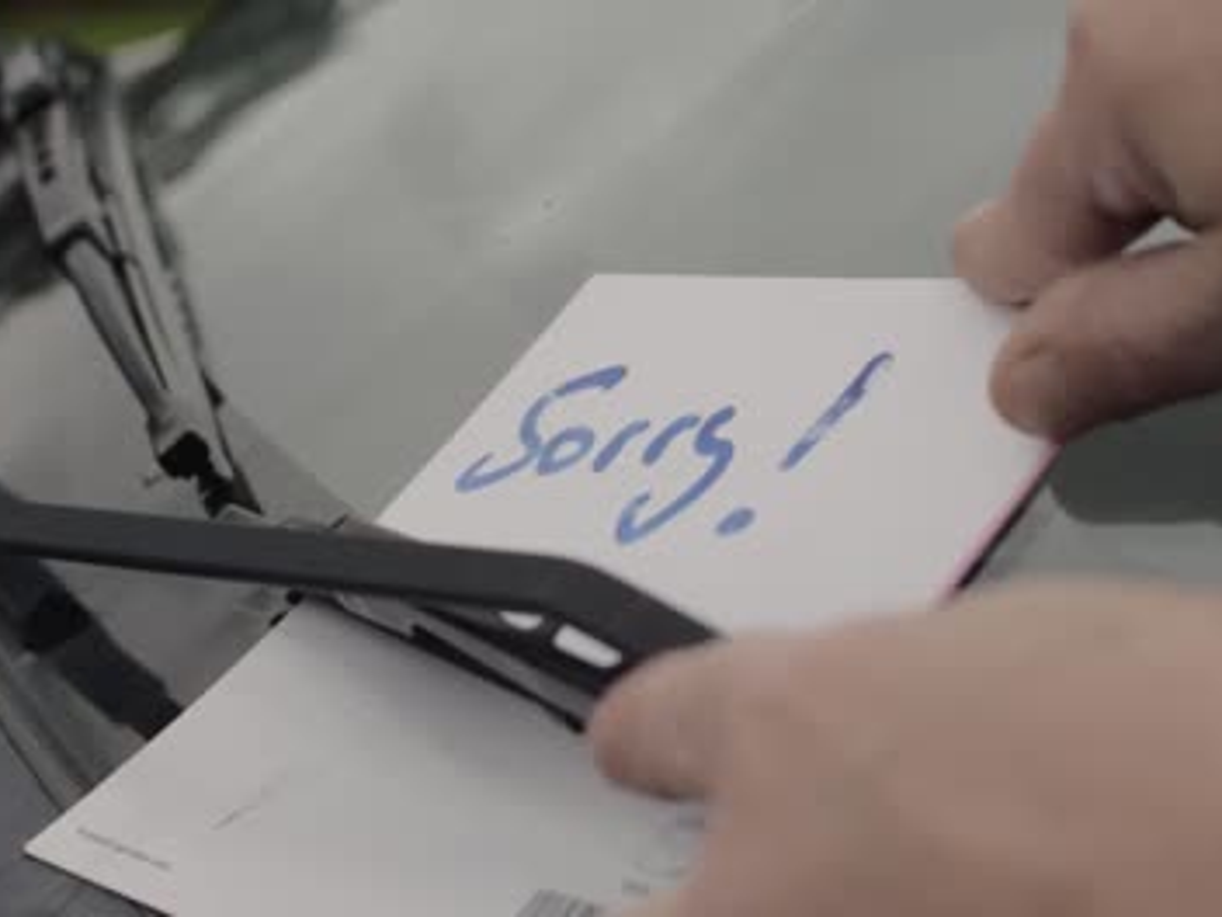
Quick check: how far is pixel <834, 262> from the white note card near <748, 446>?
[1] 2.8in [2] 4.0in [3] 8.2in [4] 5.8in
-> 1
How far away does the white note card near <748, 446> sit from the point where this was shot?
[1] 28.3in [2] 4.1in [3] 14.9in [4] 7.8in
-> 1
Estimate depth: pixel <935, 783>.
[1] 6.3in [2] 22.2in [3] 11.9in
-> 2
